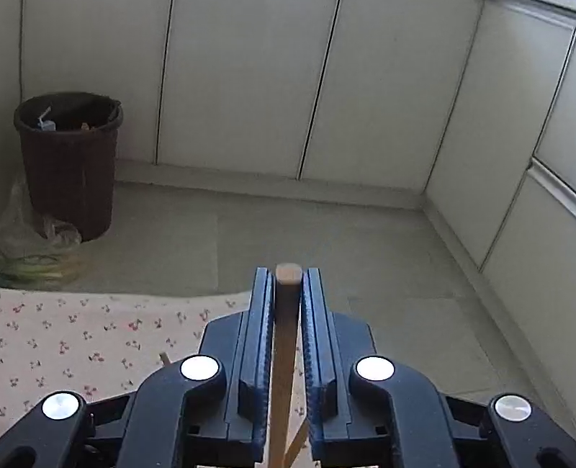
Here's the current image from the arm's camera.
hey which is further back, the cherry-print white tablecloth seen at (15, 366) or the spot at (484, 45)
The spot at (484, 45) lies farther out.

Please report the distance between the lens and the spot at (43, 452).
It's 58 millimeters away.

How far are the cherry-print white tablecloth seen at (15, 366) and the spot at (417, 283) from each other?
Just about 932 millimeters.

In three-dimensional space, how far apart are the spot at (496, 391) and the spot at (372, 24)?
The distance is about 905 millimeters.

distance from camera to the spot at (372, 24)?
About 1003 millimeters from the camera.

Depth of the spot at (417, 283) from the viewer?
The camera is 1096 millimeters from the spot at (417, 283).

